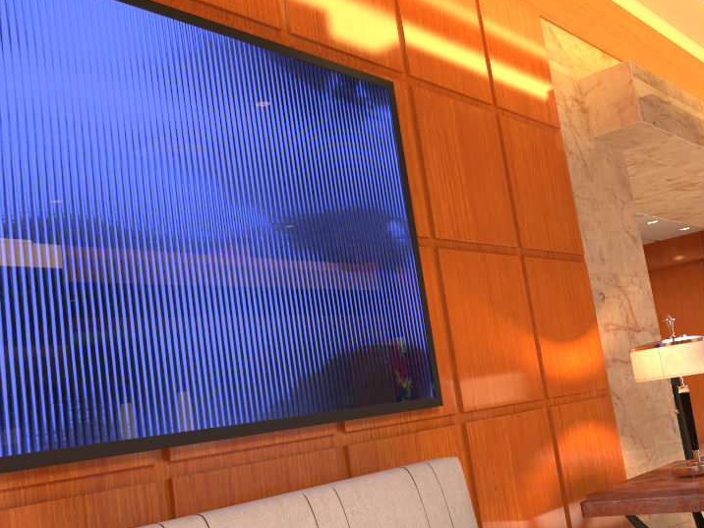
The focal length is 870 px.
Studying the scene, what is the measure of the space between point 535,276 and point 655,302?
31.1ft

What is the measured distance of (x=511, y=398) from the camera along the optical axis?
419cm

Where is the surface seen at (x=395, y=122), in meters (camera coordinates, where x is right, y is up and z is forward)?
(0.19, 0.63, 3.85)

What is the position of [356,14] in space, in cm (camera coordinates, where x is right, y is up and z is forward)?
(2, 112, 391)

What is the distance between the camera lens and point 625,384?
5.32 m

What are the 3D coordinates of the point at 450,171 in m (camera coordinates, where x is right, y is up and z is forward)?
(0.48, 0.45, 4.22)

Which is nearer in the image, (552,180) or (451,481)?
(451,481)

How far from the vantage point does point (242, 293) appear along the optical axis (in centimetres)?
295

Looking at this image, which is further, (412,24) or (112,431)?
(412,24)

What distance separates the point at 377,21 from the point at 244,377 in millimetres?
1939

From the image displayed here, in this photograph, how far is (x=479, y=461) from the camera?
152 inches

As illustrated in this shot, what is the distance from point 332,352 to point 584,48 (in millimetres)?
3751

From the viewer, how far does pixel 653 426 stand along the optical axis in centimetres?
550

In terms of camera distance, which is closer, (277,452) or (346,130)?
(277,452)

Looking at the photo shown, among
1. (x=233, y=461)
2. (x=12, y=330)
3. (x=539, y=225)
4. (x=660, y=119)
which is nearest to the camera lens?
(x=12, y=330)

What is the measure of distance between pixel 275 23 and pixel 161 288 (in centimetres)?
131

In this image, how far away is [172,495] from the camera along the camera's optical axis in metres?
2.64

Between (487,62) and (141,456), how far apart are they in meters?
3.10

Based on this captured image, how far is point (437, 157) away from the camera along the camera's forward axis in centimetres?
416

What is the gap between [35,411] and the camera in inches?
91.1

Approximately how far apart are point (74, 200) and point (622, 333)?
12.8 ft

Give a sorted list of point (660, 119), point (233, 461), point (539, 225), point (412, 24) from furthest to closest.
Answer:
point (660, 119) > point (539, 225) > point (412, 24) > point (233, 461)

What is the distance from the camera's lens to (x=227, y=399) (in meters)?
2.80
